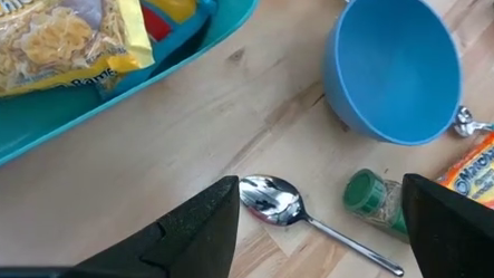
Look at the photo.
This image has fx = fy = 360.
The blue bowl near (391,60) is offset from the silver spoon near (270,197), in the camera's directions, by 13.0 centimeters to the right, 13.6 centimeters up and 7.6 centimeters forward.
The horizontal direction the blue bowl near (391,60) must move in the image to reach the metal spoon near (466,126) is right.
